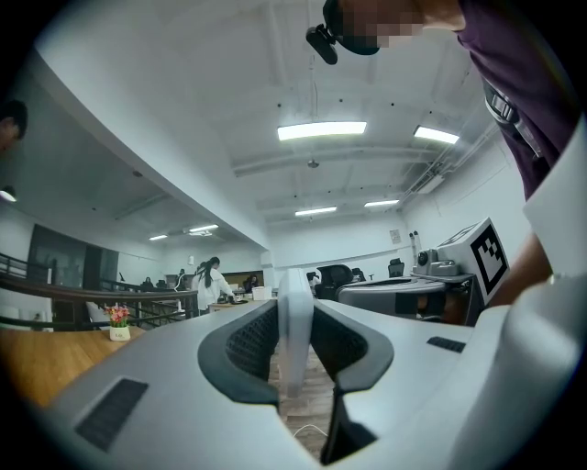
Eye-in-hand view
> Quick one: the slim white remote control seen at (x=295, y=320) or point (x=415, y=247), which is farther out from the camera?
point (x=415, y=247)
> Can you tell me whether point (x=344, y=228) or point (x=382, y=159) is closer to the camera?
point (x=382, y=159)
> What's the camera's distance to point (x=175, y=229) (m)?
4.35
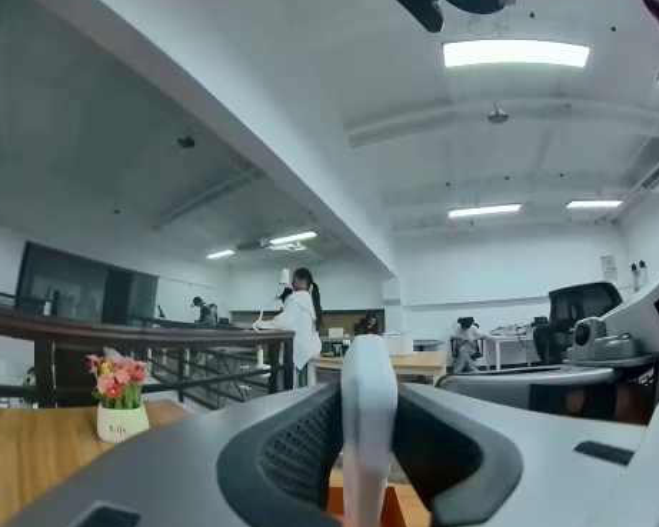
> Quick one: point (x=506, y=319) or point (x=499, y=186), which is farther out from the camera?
point (x=506, y=319)
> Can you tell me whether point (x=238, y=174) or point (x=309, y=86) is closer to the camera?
point (x=309, y=86)
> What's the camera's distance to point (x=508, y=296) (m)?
3.72
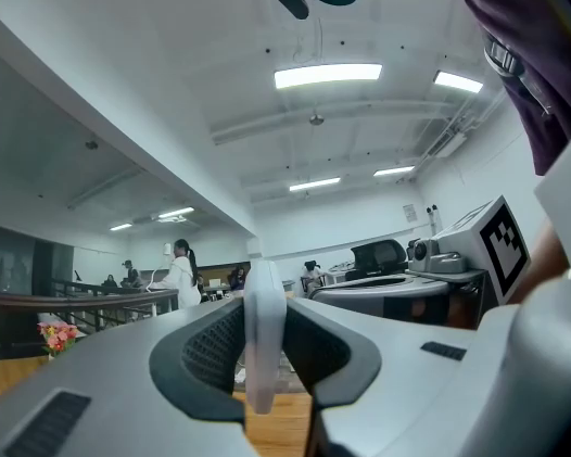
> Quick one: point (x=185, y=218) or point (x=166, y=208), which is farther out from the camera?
point (x=185, y=218)
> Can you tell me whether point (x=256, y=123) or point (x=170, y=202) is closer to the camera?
point (x=256, y=123)
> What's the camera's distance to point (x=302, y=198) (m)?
5.34
